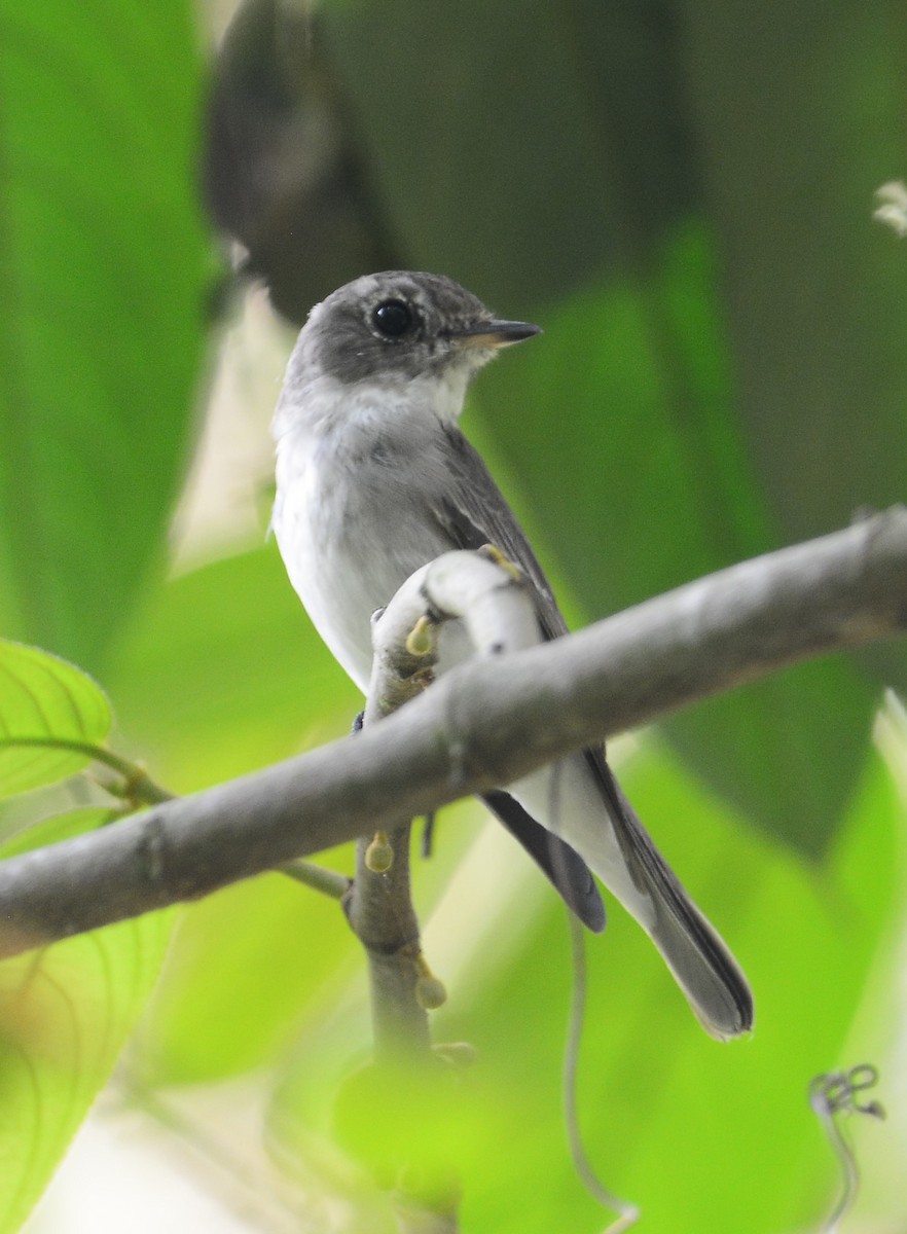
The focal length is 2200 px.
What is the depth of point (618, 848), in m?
0.31
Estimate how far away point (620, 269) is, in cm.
31.5
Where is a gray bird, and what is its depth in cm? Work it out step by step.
Pixel: (421, 511)
Opposite edges: (316, 307), (717, 1036)
Size in the image = √((717 − 316)² + (1036 − 307)²) = 832 px
Actual size ≈ 12.0 cm
Distance = focal length × actual size / size in the image = 2200 × 12.0 / 832 = 31.7 cm
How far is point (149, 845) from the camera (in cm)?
20.5
